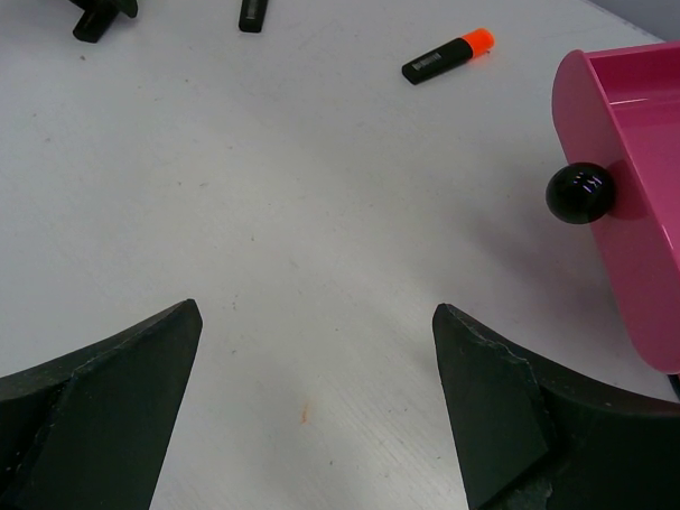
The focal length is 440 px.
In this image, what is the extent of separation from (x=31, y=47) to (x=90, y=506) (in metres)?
0.493

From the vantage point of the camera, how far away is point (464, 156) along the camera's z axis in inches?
15.60

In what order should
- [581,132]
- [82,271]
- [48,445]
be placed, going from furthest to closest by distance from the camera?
1. [82,271]
2. [581,132]
3. [48,445]

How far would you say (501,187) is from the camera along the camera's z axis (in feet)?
1.254

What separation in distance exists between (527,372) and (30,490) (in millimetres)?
89

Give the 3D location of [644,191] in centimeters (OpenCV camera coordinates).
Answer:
(13.7, -2.9, 19.8)

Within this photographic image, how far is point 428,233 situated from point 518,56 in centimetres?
25.4

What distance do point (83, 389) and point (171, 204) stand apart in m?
0.291

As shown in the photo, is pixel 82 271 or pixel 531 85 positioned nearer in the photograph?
pixel 82 271

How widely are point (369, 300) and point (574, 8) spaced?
45.4cm

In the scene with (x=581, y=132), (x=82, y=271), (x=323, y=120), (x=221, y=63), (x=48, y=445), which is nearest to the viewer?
(x=48, y=445)

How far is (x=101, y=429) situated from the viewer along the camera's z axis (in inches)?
3.40

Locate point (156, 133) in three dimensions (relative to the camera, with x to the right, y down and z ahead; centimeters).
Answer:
(-16.1, -10.6, 38.4)

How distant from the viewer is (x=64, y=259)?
32.0 centimetres

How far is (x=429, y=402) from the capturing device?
0.290 metres

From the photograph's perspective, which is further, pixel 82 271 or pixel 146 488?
pixel 82 271

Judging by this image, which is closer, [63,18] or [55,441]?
[55,441]

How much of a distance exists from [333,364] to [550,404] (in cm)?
23.3

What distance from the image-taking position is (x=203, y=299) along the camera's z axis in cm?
31.3

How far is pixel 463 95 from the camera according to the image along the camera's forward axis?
0.434m

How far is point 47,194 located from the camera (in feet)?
1.135

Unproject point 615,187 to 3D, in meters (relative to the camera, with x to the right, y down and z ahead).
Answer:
(0.136, -0.033, 0.216)

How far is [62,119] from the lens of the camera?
1.260 ft
